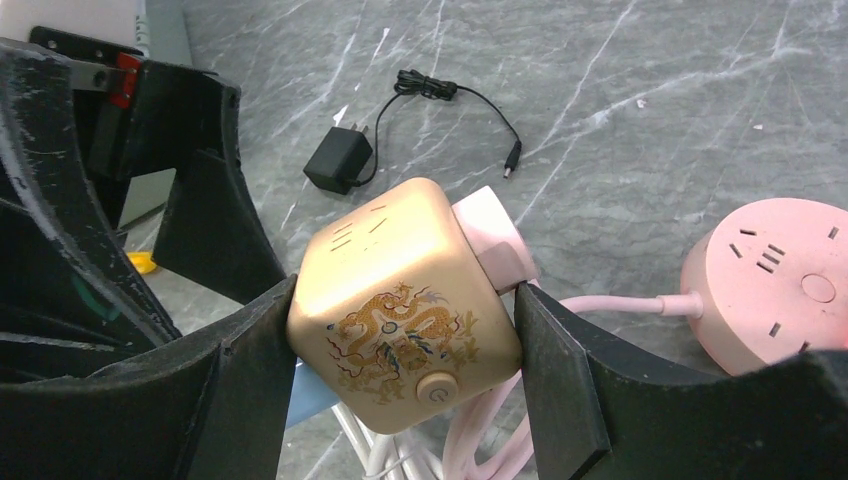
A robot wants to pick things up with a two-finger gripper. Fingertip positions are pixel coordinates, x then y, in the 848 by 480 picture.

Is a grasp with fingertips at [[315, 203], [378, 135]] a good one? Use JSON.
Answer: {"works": true}

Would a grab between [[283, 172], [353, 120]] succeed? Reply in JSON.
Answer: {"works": false, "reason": "misses"}

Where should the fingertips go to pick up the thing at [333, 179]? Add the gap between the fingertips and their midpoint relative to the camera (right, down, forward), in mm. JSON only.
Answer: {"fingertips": [[306, 196], [383, 144]], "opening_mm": 78, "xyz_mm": [-73, -58, 368]}

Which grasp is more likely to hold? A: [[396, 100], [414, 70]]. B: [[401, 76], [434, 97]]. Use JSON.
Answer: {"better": "A", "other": "finger_hits_object"}

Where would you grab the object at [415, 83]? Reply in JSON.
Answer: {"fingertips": [[418, 103], [435, 75]]}

